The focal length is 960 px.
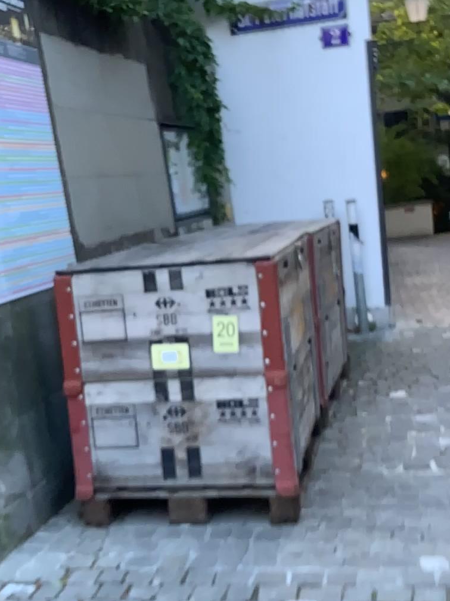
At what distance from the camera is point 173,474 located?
3.44 m

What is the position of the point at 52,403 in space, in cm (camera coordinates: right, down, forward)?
(-66, 39, 362)

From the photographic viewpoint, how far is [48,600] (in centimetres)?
291

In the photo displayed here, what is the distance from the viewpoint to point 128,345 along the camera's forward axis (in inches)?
134

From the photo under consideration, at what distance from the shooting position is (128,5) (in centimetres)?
498

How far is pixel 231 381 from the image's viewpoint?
3353mm

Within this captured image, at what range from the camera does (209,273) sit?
335 cm

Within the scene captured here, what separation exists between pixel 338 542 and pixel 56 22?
282cm

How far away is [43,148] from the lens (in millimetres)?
3990

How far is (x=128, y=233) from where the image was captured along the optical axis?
16.0 ft

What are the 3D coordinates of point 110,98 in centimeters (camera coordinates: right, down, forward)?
(-59, -103, 490)

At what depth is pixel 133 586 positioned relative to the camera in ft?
9.71

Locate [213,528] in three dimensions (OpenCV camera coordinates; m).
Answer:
(-0.04, 0.82, 3.41)
